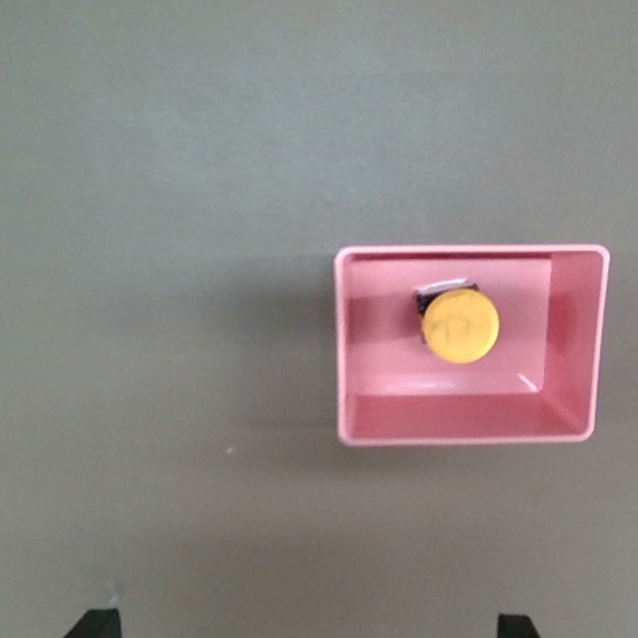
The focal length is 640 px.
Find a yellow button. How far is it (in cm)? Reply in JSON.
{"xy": [460, 320], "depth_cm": 32.7}
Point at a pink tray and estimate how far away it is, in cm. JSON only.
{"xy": [530, 391], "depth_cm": 42.4}
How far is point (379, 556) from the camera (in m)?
0.458
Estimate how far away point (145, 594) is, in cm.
46.1
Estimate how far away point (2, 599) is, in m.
0.459
